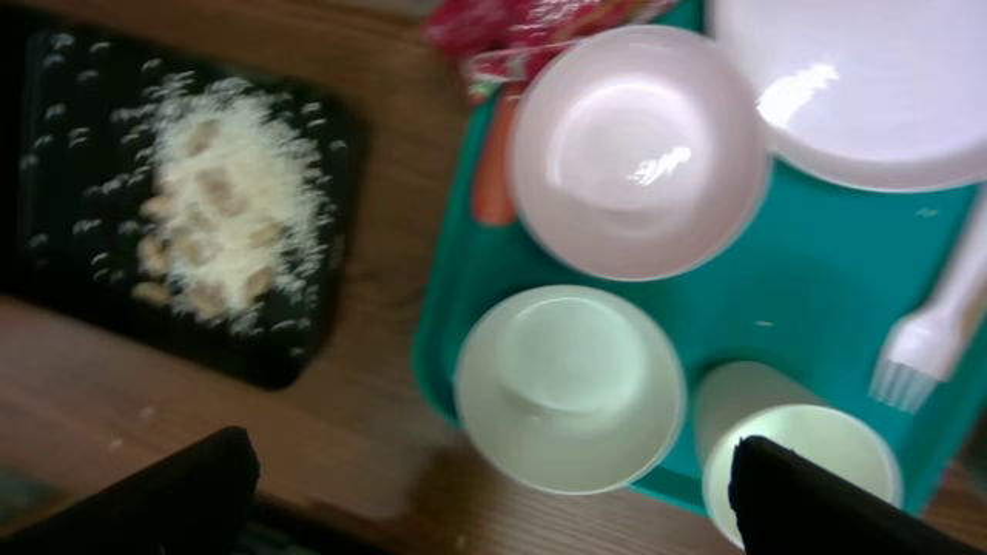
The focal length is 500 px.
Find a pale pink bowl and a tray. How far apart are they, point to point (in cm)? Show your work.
Pale pink bowl: at (639, 161), depth: about 27.8 cm
Tray: at (56, 276), depth: about 36.6 cm
Difference across the image: about 40.9 cm
Depth difference = 36.6 - 27.8 = 8.8 cm
Straight-line distance = sqrt(difference across the image^2 + depth difference^2) = sqrt(40.9^2 + 8.8^2) = 41.8 cm
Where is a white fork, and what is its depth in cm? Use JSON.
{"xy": [927, 341], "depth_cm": 26.4}
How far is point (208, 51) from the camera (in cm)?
31.7
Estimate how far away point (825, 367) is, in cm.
28.3
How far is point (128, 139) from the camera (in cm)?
33.6
